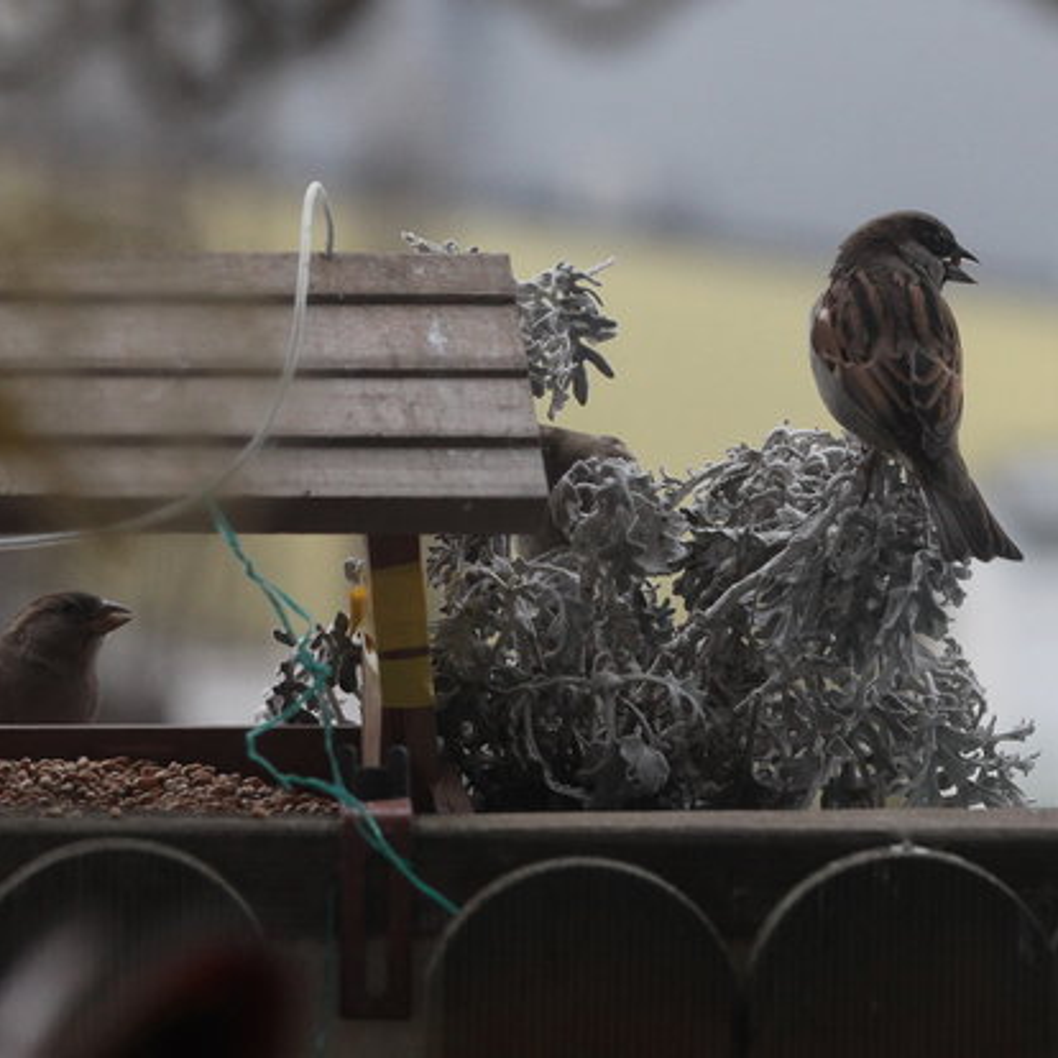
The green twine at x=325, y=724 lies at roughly 1.43 metres from the camera.
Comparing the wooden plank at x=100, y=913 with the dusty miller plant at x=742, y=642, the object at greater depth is the dusty miller plant.
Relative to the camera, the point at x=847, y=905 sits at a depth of 1.29 metres.
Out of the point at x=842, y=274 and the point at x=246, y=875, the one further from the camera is the point at x=842, y=274.
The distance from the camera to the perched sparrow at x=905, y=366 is 1.66 metres.
